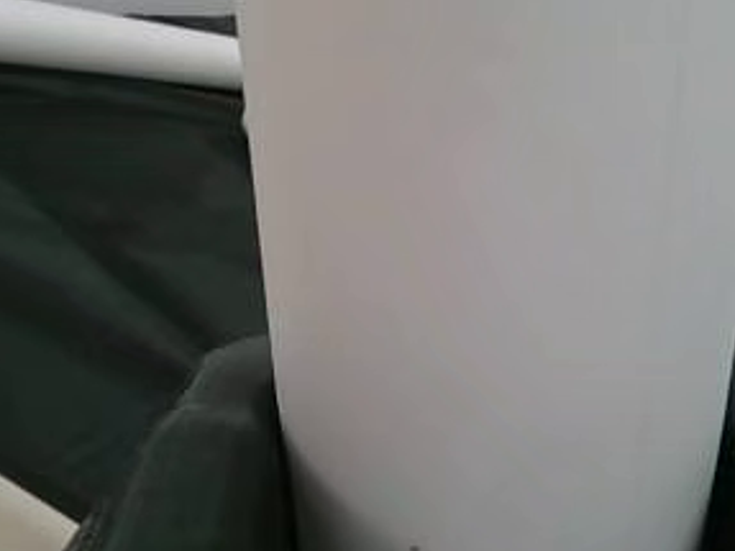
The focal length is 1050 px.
Compared with the surface at 11,44, is the surface at 323,308 closer to the camera? (Y/N)
=> Y
What is the depth value of the surface at 421,42? I need it in mm.
=> Its depth is about 61 millimetres.
Tell me how far into the scene the surface at 103,398 sits, measured from the camera. I need it in mm.
=> About 397 millimetres.
